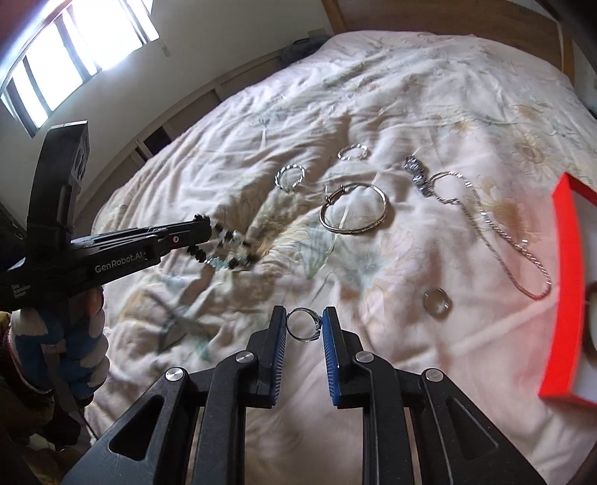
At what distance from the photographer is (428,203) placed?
0.642 ft

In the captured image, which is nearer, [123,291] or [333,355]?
[333,355]

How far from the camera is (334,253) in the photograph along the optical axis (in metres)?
0.202

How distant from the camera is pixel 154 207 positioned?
349mm

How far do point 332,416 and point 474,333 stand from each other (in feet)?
0.377

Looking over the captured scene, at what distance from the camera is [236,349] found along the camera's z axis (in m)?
0.178

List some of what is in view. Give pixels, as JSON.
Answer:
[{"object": "ring", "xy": [303, 325]}]

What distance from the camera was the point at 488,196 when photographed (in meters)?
0.168

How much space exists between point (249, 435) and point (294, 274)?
0.141 metres

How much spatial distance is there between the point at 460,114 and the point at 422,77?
21.5 centimetres

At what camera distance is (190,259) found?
0.763 feet

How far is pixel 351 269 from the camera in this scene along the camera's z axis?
0.188 meters

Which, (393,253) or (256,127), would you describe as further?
(256,127)

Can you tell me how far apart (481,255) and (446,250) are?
34mm

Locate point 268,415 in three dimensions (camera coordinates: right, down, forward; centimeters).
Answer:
(-2.6, 11.7, 13.5)

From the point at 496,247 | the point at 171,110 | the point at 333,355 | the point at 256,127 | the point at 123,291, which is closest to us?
the point at 333,355

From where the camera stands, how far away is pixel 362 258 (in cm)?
19.0

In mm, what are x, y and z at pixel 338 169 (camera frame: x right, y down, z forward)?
(41, -102, 263)
